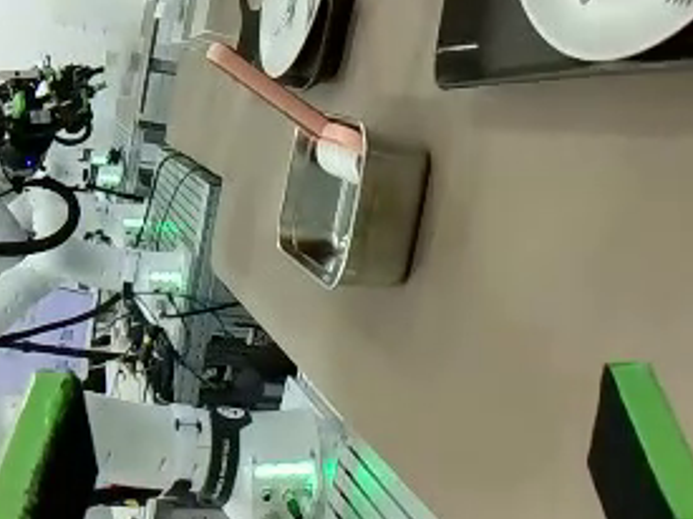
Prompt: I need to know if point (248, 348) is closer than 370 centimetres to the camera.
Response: Yes

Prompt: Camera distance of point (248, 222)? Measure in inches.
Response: About 44.3 inches from the camera.

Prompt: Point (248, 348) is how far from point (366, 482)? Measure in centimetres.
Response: Best guess: 126.3 centimetres.

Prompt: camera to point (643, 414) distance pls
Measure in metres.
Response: Looks like 0.121 metres.

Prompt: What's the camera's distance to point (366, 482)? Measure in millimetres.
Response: Roughly 1054 millimetres from the viewpoint.

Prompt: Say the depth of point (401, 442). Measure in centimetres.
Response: Somewhere near 65.6 centimetres.

